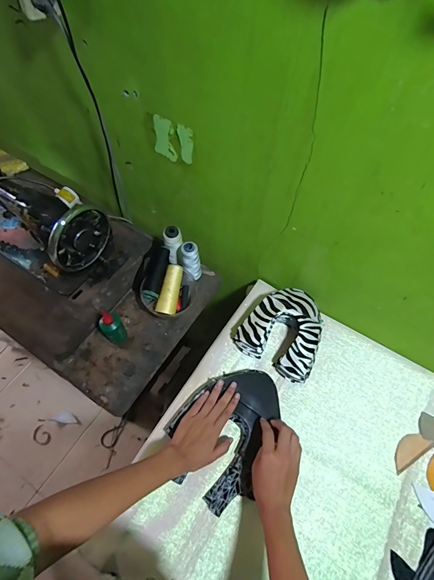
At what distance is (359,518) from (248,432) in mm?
230

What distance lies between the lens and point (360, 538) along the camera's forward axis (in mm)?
546

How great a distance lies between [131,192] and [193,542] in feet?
2.46

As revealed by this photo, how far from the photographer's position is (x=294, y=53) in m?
0.38

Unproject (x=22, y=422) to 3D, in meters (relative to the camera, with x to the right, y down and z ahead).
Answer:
(-0.779, 0.530, 1.307)

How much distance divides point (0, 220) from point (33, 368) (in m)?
0.82

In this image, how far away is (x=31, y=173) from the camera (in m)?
0.96

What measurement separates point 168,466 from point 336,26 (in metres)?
0.60

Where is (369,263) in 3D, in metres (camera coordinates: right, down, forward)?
(0.263, -0.046, 0.561)

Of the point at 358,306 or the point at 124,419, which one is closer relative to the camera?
the point at 358,306

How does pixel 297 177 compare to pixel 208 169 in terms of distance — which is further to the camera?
pixel 208 169

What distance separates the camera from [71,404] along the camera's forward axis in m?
1.33

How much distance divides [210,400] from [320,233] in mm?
363

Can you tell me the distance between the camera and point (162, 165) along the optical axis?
0.68 m

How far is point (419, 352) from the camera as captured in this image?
0.66 metres

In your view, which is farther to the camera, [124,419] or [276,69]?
[124,419]

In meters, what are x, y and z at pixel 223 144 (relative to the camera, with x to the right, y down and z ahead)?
(0.011, -0.249, 0.559)

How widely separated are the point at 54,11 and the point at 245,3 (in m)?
0.30

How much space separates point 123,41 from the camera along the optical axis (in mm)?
514

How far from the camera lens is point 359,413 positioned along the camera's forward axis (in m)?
0.64

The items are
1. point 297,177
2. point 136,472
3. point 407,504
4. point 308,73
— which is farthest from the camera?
point 407,504

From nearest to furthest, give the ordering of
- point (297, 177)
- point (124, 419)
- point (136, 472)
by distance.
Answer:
point (136, 472) → point (297, 177) → point (124, 419)

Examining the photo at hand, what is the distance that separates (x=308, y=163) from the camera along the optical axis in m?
0.48
